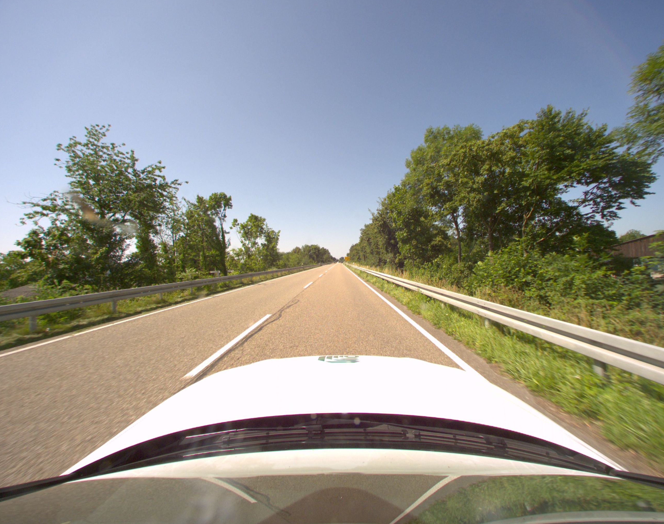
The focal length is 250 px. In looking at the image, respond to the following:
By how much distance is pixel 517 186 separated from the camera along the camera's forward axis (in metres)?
11.1

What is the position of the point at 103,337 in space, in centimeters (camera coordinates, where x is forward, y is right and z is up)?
(551, -493, -161)

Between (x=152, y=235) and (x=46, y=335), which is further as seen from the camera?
(x=152, y=235)

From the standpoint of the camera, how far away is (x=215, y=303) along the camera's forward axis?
975cm

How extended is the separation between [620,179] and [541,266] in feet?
20.6

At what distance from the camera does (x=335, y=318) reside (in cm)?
677

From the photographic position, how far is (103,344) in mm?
4954

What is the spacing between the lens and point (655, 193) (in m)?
8.95

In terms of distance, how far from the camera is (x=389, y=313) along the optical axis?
7235 mm

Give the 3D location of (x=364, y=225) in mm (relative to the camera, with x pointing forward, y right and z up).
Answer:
(66972, 8663, 9603)

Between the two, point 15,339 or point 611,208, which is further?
point 611,208

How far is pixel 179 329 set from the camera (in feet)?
19.8

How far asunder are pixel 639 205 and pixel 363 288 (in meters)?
11.4

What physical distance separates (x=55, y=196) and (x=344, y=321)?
1702 centimetres

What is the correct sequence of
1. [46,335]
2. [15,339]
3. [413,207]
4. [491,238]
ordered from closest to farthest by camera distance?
[15,339], [46,335], [491,238], [413,207]

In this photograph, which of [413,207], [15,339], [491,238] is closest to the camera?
[15,339]

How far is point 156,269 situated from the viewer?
17.2 meters

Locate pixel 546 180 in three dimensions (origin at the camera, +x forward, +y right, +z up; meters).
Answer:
(8.73, 7.57, 2.82)

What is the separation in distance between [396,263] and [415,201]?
497 inches

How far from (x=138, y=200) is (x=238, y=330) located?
44.5 ft

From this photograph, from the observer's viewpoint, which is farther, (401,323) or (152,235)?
(152,235)

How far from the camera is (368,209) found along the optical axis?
101 feet

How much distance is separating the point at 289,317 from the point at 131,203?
1383 cm
